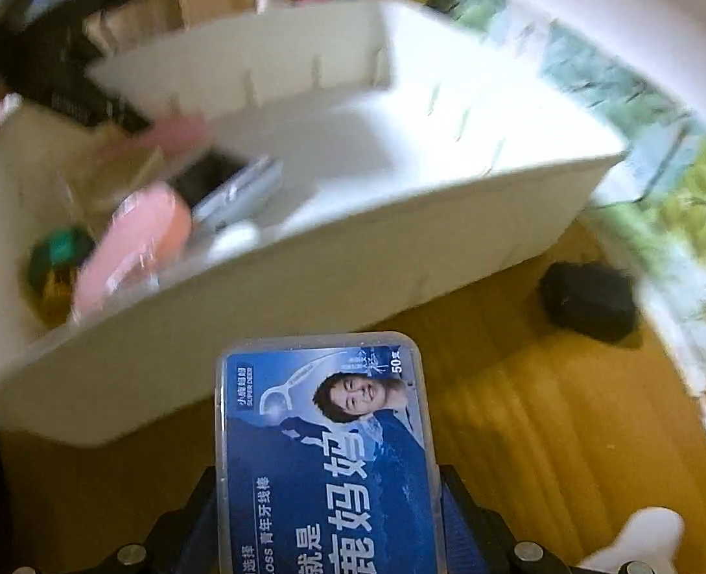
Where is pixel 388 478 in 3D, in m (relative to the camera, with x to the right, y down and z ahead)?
(0.010, 0.049, 0.095)

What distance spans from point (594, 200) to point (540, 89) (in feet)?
0.375

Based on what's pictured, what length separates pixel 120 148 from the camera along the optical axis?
246 millimetres

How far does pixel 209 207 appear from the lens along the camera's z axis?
20.6 cm

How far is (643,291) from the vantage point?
22.5 cm

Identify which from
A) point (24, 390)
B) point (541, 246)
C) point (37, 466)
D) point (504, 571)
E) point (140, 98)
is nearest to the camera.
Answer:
point (504, 571)

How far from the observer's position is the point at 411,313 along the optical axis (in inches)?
7.93

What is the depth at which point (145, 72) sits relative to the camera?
0.245m

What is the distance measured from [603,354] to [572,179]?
0.102 m

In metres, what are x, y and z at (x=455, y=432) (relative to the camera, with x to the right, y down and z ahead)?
(0.047, 0.063, 0.167)

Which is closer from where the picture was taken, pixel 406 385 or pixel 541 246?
pixel 406 385

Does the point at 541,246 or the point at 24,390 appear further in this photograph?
the point at 541,246

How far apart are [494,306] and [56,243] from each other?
0.240 meters

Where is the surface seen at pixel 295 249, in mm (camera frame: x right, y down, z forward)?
(-17, -11, 117)

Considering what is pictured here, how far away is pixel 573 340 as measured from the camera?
0.653 ft

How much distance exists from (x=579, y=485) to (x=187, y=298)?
187 millimetres

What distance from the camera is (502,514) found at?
5.74 inches

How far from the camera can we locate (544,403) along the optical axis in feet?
0.580

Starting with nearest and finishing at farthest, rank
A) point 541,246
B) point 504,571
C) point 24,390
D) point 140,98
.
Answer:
point 504,571 → point 24,390 → point 541,246 → point 140,98

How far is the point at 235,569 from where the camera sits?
0.078 metres

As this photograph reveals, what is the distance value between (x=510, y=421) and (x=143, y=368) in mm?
159

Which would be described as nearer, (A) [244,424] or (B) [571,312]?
(A) [244,424]

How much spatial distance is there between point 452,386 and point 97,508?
17.9 cm
